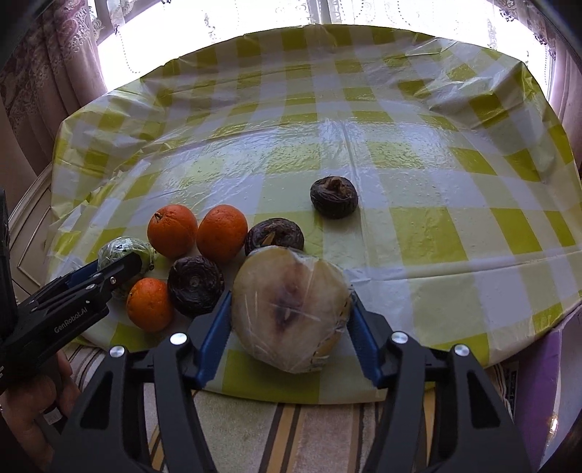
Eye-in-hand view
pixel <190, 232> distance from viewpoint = 0.162 m
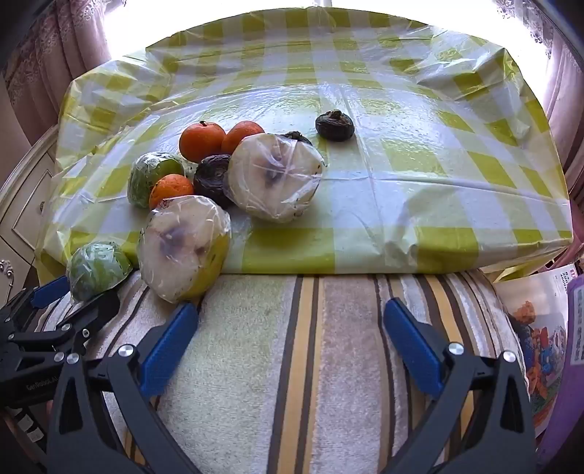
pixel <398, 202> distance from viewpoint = 0.150 m
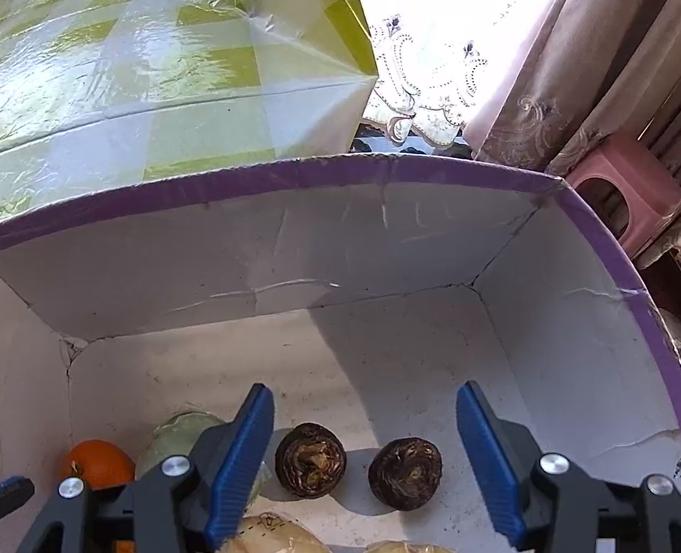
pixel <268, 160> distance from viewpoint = 0.151 m
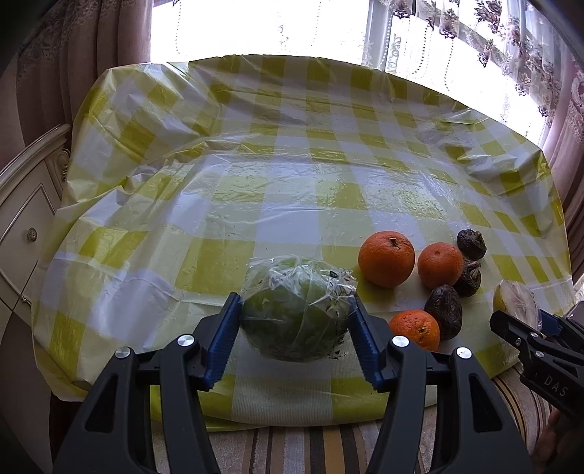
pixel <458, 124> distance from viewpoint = 0.431 m
